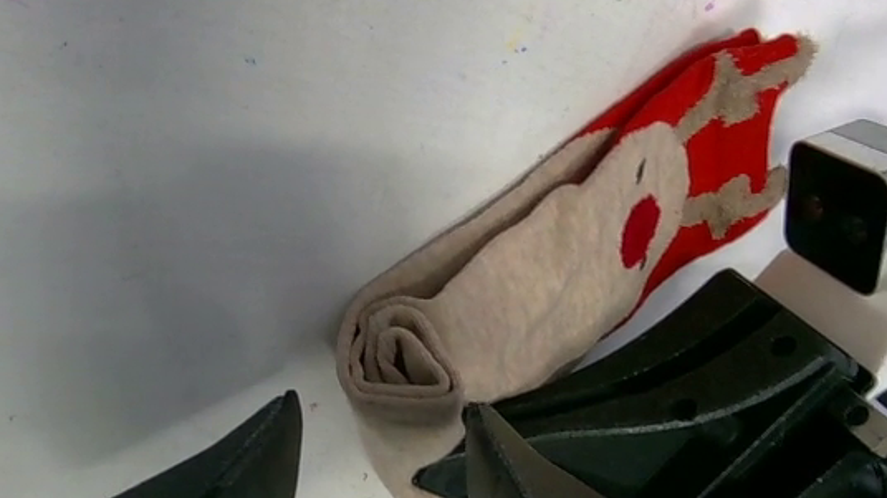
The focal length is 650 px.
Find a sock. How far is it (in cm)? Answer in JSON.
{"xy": [489, 311], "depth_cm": 17.6}
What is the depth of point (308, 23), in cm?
12.0
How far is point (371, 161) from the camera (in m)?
0.145
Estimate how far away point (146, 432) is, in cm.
14.9
